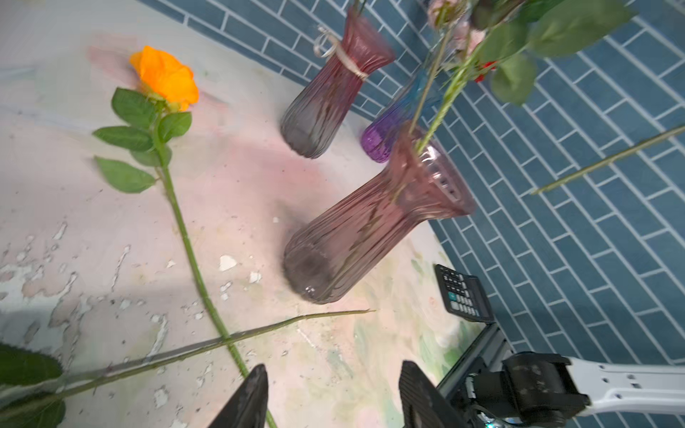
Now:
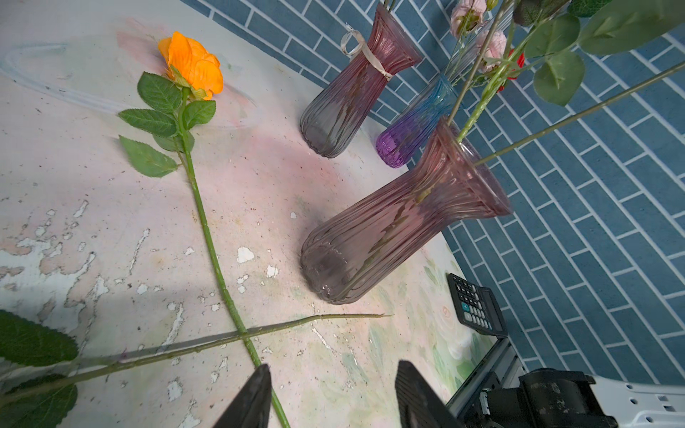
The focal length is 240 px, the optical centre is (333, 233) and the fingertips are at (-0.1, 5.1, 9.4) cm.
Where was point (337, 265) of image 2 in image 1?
[320, 265]
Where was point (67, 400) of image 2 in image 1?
[55, 415]
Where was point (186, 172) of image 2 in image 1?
[164, 185]
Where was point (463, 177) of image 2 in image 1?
[424, 181]
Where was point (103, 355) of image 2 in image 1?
[89, 369]
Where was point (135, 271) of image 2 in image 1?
[117, 288]
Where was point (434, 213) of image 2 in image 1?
[403, 214]
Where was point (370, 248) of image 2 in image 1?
[349, 248]
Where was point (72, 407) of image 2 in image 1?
[61, 420]
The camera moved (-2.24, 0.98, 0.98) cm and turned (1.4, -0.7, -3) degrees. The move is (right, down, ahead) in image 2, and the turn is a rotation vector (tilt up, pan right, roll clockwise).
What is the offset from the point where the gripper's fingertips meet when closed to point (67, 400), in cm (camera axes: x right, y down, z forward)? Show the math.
In image 1: (55, 415)
Lens distortion: small
With the camera's turn undone = (55, 415) rotated by (-1.4, 0.7, 3) degrees = (48, 407)
Shift in x = 48 - 67 = -19 px
Pixels from centre = 48 - 333 = -285 px
Depth = (focal length * move right - pixels from centre * move ahead) / shift = (240 * (-2.24) - (-285) * 0.98) / (-19) = (-537.6 - (-279.3)) / (-19) = -258.3 / (-19) = 13.6 cm
Right of the camera ≈ -15.3 cm
Down from the camera ≈ 8.9 cm
Offset = (right, down, depth) - fingertips = (-15.3, 8.9, 13.6) - (-0.1, 5.1, 9.4) = (-15.2, 3.8, 4.2) cm
Between the fingers? no
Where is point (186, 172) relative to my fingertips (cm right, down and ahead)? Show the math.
In image 1: (164, 185)
Lens distortion: small
With the camera's turn undone = (164, 185) rotated by (-1.4, 0.7, 3) degrees = (172, 183)
Shift in x = 172 - 186 = -14 px
Pixels from centre = 172 - 333 = -161 px
Depth = (focal length * move right - pixels from centre * move ahead) / shift = (240 * (-2.24) - (-161) * 0.98) / (-14) = (-537.6 - (-157.78)) / (-14) = -379.82 / (-14) = 27.1 cm
Right of the camera ≈ -16.7 cm
Down from the camera ≈ -6.6 cm
Offset = (right, down, depth) - fingertips = (-16.7, -6.6, 27.1) - (-0.1, 5.1, 9.4) = (-16.6, -11.7, 17.7) cm
Between the fingers? no
